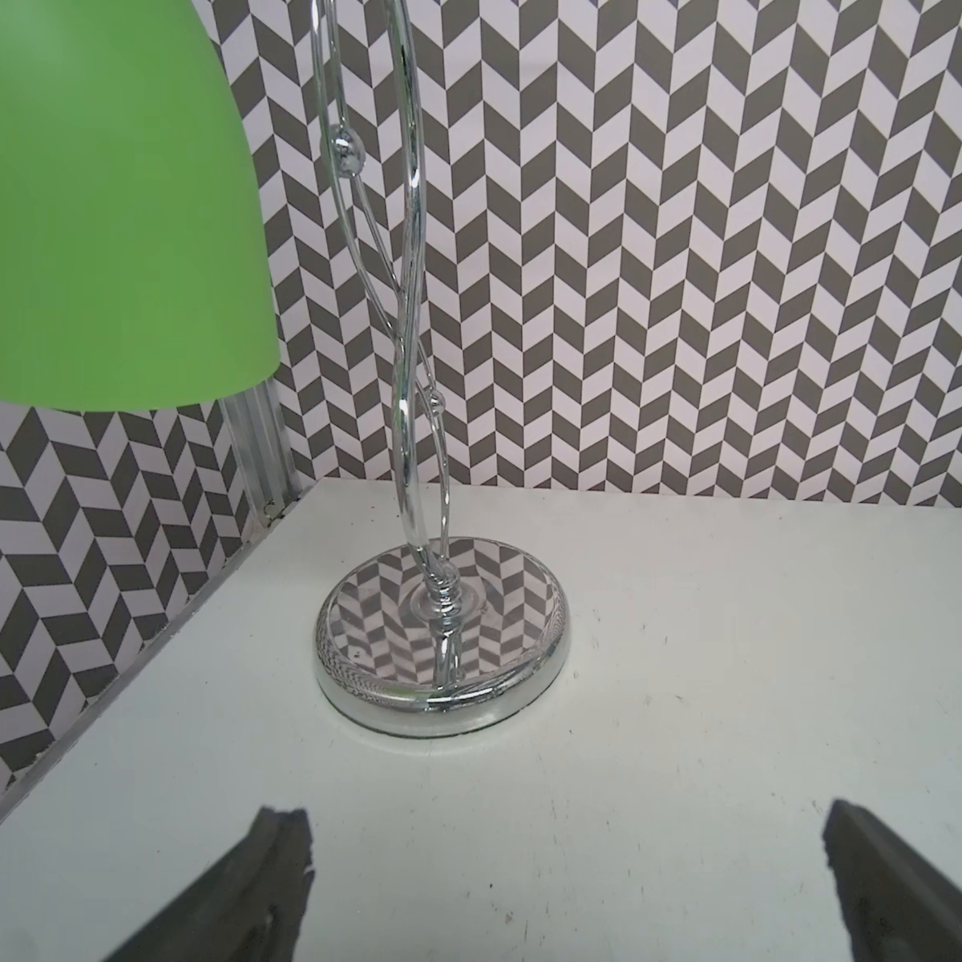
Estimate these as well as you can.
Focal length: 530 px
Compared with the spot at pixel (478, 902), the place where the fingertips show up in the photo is higher.
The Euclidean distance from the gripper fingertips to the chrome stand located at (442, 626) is 220 mm.
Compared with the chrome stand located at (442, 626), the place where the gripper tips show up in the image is lower.
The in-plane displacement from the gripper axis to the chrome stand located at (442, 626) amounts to 56 mm left and 104 mm down.
